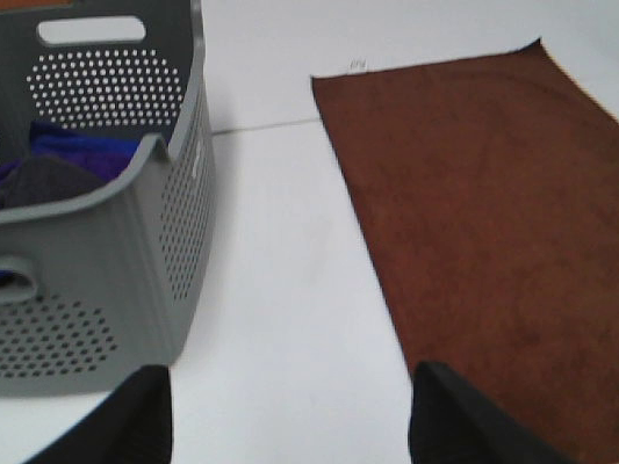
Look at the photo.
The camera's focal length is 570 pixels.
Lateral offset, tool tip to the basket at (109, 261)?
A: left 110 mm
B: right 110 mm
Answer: A
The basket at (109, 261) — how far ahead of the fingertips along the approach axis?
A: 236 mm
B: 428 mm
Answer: A
